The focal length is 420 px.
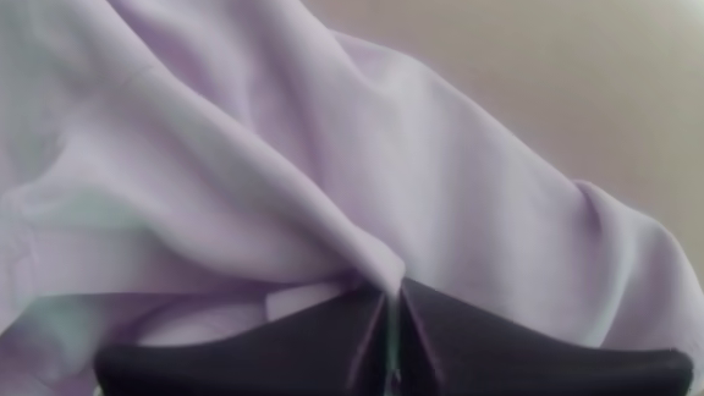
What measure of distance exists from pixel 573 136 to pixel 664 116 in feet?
0.15

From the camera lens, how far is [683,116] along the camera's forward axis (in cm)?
13.4

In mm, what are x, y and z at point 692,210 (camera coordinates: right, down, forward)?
(136, 7, 129)

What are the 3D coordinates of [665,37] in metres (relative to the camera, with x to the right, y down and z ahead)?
(0.140, -0.072, 0.140)

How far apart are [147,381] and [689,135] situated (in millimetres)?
194

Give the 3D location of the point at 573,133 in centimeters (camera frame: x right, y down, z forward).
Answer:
(8.3, -2.4, 14.1)

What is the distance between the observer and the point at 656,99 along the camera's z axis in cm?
13.7

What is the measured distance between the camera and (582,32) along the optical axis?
146mm

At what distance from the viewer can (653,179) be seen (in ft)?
0.44

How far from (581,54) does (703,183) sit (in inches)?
3.04

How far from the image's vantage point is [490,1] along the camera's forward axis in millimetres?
154

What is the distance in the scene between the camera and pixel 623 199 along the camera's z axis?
5.30 inches

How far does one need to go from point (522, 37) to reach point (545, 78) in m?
0.02

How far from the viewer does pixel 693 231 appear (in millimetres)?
128

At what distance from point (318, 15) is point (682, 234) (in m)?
0.18

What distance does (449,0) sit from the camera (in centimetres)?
15.7

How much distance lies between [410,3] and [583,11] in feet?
0.25

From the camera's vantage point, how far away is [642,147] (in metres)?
0.14
